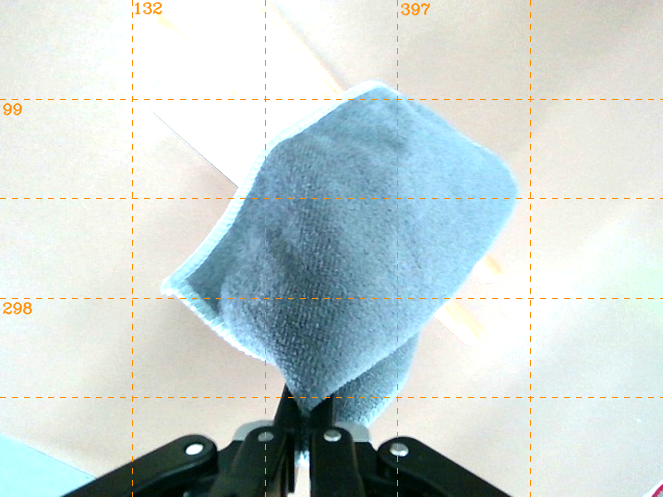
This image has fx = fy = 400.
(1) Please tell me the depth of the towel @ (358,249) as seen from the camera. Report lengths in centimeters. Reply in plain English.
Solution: Somewhere near 14.5 cm.
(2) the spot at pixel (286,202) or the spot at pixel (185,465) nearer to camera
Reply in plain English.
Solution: That's the spot at pixel (185,465).
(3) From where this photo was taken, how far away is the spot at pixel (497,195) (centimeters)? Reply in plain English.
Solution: It's roughly 17.5 cm from the lens.
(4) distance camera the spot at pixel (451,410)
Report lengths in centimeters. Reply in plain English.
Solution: I'd say 43.6 cm.
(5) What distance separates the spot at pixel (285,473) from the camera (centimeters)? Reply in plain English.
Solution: 11.8 cm, roughly.
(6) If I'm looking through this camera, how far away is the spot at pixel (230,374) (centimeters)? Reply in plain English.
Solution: I'd estimate 35.6 cm.
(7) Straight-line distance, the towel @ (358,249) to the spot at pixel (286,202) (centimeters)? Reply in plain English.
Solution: Around 3.1 cm.
